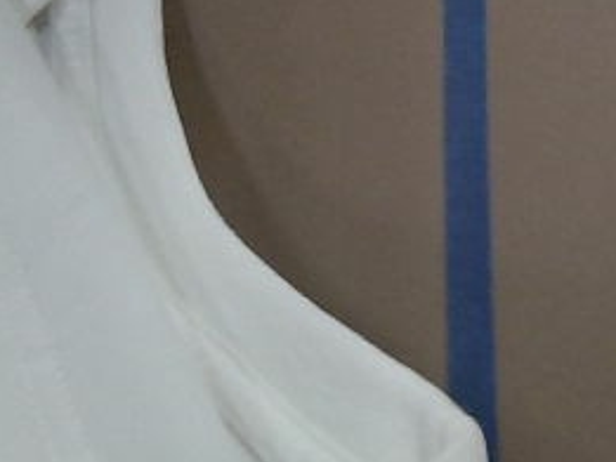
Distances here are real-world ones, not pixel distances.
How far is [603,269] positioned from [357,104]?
0.221ft

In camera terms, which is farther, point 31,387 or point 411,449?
point 31,387

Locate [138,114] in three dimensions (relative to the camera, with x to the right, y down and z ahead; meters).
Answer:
(-0.036, -0.025, 0.237)

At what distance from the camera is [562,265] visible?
22.6cm

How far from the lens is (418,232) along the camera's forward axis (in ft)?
0.771

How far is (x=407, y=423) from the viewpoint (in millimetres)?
191

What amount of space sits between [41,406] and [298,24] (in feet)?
0.344

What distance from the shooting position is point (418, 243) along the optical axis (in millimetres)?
234

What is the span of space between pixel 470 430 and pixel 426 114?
8.4 cm

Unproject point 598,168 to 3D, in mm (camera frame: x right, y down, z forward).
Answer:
(63, -13, 232)

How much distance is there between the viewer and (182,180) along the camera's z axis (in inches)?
8.95

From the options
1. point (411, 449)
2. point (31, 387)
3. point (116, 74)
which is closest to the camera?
point (411, 449)

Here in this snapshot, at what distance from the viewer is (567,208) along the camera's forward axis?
23.0cm

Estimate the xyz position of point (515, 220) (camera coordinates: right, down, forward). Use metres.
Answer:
(0.045, -0.002, 0.231)

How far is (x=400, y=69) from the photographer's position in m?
0.250

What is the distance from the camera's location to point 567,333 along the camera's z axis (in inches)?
8.68

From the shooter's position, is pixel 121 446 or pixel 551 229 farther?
pixel 551 229

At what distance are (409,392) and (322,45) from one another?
9.7 cm

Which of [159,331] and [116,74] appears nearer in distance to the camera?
[159,331]

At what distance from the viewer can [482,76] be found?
24.5 centimetres

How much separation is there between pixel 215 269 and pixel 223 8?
0.079 metres

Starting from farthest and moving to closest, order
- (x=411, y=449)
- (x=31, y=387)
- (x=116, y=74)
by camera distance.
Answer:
(x=116, y=74), (x=31, y=387), (x=411, y=449)

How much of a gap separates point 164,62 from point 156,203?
0.165 ft
